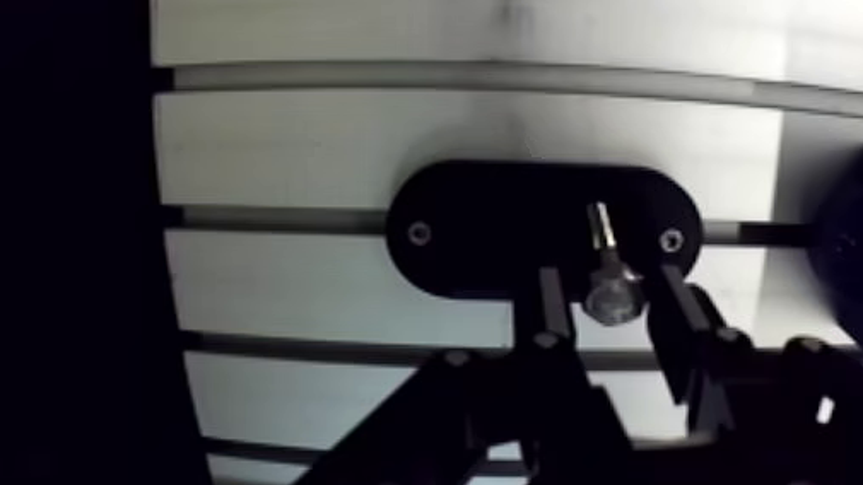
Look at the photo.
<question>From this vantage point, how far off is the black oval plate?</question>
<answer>0.207 m</answer>
